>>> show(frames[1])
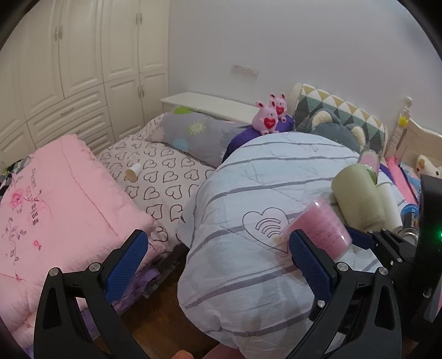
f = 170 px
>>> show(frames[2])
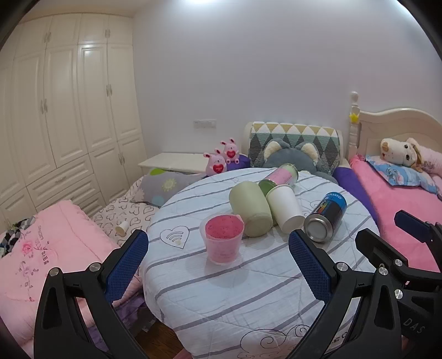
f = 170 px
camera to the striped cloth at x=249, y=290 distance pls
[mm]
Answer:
214 millimetres.
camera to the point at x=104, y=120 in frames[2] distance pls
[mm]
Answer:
1476 millimetres.
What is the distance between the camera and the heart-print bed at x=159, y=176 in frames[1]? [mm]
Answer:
890 millimetres.
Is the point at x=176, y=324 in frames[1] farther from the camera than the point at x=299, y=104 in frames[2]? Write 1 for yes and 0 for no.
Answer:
0
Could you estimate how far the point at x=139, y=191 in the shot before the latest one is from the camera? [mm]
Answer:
804 millimetres.
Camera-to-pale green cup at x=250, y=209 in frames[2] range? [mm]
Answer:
314 millimetres.
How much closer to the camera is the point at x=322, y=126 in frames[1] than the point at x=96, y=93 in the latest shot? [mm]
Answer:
493 millimetres.
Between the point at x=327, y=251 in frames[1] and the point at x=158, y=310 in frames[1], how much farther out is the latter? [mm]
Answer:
480 millimetres.
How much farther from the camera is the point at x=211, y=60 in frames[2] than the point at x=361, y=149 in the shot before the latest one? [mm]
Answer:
514 millimetres.
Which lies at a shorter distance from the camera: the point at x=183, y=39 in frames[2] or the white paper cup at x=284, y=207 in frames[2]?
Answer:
The white paper cup at x=284, y=207 in frames[2].
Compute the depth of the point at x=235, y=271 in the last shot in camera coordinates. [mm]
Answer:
250 millimetres.
